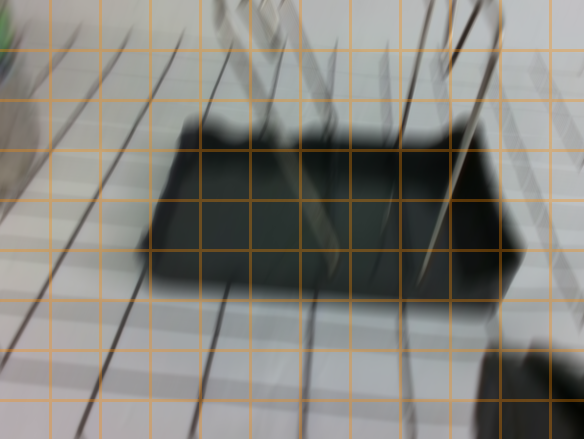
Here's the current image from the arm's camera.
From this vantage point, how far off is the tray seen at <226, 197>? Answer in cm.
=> About 37.6cm.
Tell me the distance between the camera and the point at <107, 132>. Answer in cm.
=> About 43.4cm.
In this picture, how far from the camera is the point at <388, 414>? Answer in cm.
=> About 26.1cm.
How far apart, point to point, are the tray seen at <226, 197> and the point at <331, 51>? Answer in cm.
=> About 23.7cm.
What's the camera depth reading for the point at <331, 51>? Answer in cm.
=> About 54.8cm.
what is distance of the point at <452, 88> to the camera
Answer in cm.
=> About 50.9cm.
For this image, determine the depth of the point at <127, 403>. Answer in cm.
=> About 25.8cm.
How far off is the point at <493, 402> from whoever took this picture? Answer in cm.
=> About 10.4cm.
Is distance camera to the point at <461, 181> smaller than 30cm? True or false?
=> False.
